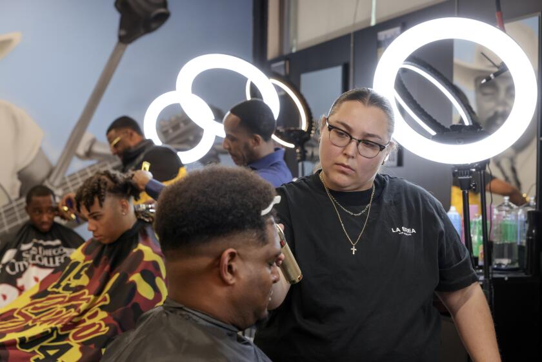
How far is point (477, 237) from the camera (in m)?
2.850
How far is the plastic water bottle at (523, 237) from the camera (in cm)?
279.5
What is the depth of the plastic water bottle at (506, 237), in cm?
282.2
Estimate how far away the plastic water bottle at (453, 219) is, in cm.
294.3
